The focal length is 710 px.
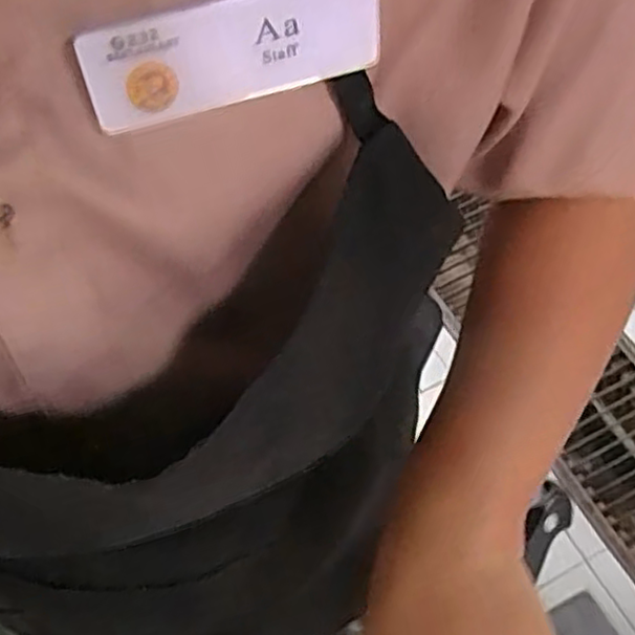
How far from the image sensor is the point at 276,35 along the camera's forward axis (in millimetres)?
182

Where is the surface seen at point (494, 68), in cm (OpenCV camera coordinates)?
(5.3, -7.5, 22.4)

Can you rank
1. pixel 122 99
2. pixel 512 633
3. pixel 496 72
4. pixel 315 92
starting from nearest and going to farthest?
pixel 122 99
pixel 315 92
pixel 496 72
pixel 512 633

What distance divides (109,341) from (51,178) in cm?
5.0

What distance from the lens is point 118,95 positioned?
178 millimetres

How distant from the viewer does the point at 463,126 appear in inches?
9.46

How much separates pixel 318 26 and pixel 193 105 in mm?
37

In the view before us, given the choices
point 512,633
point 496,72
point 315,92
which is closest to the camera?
point 315,92

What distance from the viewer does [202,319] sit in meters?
0.23

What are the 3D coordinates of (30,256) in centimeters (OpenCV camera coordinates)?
(-7.8, -1.7, 19.0)

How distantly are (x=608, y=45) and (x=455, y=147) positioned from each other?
0.229 feet

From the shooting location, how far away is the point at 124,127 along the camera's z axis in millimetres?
182

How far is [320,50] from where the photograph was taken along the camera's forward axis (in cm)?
18.7

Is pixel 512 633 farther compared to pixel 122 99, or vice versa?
pixel 512 633

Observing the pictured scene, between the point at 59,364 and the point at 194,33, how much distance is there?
98mm

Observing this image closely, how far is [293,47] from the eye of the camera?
0.18 meters

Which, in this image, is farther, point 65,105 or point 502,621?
point 502,621

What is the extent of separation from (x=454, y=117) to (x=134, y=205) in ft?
0.36

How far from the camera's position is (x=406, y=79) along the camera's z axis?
225 mm

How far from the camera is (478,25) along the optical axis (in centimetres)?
21.3

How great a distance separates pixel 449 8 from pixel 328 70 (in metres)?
0.04

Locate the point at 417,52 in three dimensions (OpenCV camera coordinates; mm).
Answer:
(29, -78, 218)
